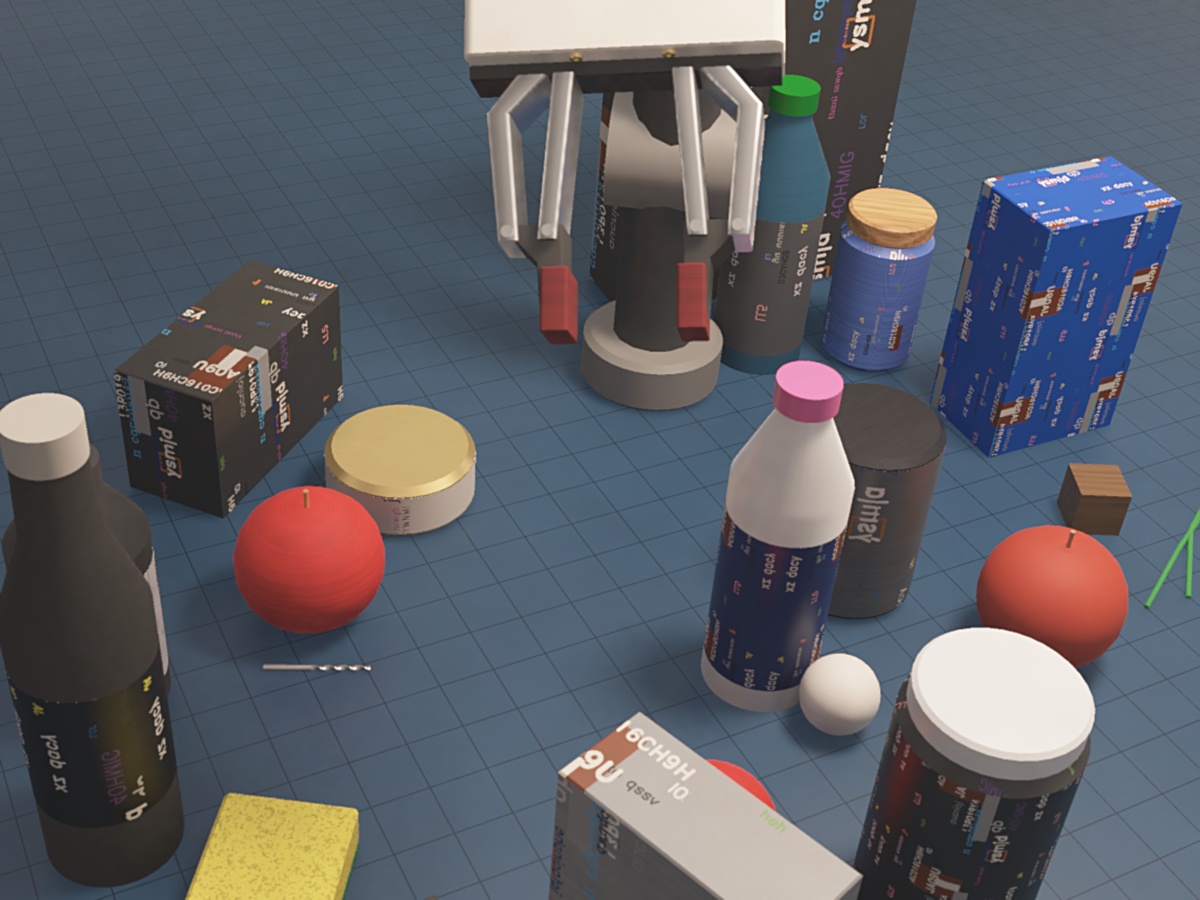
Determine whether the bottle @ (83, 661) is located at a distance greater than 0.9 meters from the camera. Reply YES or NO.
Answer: NO.
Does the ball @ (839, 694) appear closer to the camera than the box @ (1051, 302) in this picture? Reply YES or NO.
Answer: YES.
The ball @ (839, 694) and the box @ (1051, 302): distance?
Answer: About 0.297 meters.
